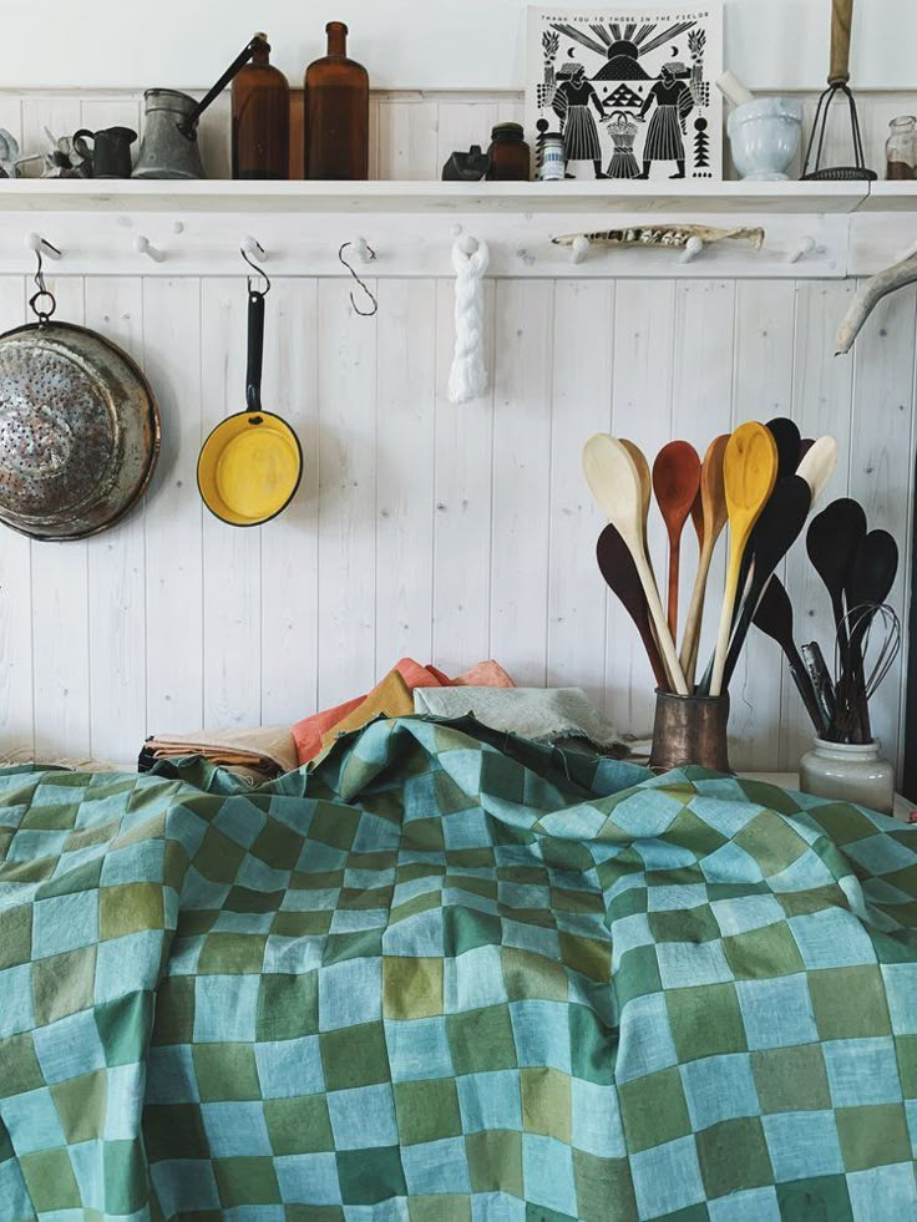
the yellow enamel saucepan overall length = 0.27 metres.
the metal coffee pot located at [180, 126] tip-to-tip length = 0.20 metres.
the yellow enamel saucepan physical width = 0.11 metres.
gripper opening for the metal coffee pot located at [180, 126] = 0.11 metres.
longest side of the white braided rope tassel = 0.18 metres.
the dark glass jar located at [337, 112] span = 0.17 metres.
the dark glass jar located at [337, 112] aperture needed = 0.07 metres.
